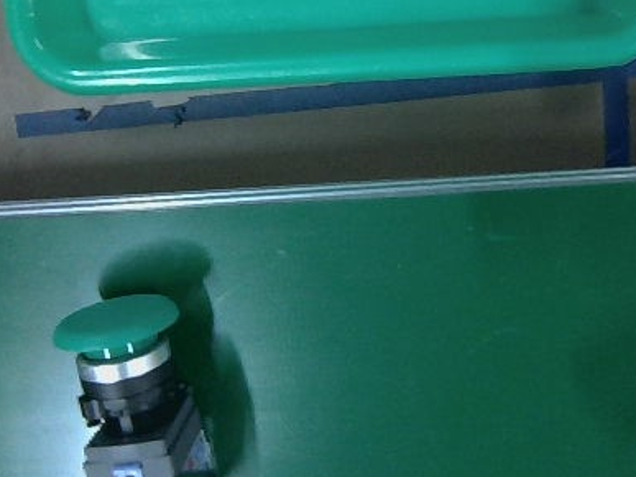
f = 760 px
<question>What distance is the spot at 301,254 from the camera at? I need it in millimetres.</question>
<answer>Roughly 258 millimeters</answer>
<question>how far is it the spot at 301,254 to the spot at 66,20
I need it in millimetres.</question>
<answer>Roughly 139 millimeters</answer>
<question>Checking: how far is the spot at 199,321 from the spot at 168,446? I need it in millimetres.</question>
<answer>Roughly 43 millimeters</answer>
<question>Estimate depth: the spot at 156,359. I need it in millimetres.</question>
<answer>Roughly 256 millimeters</answer>
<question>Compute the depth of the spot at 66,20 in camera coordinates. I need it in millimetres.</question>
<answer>Roughly 306 millimeters</answer>
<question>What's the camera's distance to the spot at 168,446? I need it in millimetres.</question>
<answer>Roughly 247 millimeters</answer>
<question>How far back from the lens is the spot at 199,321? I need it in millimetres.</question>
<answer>Roughly 269 millimeters</answer>
